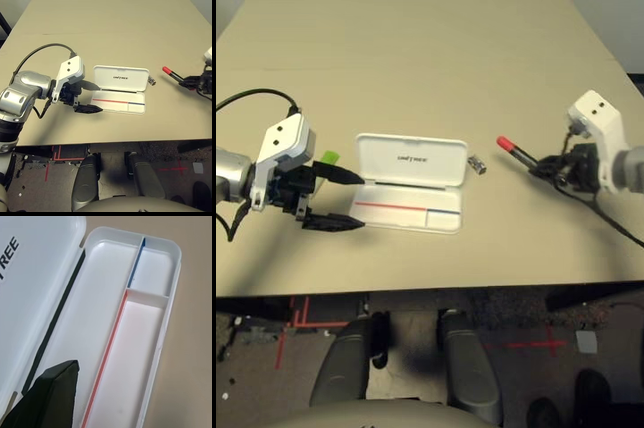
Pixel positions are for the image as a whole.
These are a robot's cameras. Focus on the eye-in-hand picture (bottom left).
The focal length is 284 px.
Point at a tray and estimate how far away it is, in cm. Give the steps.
Location: (123, 371)
Endpoints: (51, 334), (158, 360)
Apparent size = sqrt((158 - 51)**2 + (360 - 334)**2) = 110 px
Physical size ~ 8.5 cm
Distance = focal length * physical size / apparent size = 284 * 8.5 / 110 = 21.9 cm
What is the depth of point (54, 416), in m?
0.09
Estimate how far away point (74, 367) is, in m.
0.12
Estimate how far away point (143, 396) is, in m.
0.21
